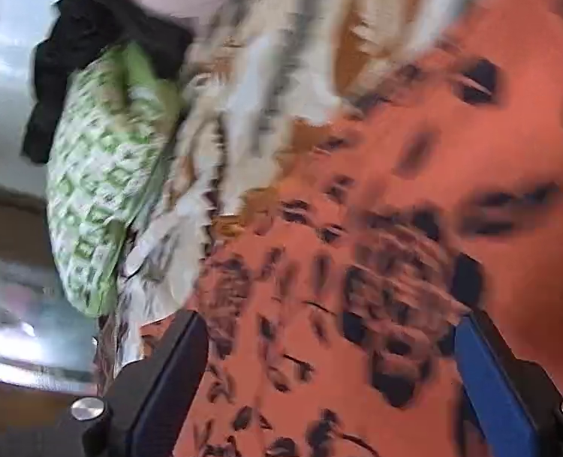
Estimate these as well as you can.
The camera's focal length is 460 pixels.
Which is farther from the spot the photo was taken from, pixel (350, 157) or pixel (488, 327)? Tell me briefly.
Pixel (350, 157), it's more distant.
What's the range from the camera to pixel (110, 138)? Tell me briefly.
Roughly 640 millimeters.
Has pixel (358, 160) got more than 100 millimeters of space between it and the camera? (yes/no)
yes
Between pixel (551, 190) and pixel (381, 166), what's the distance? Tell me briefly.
~94 millimeters
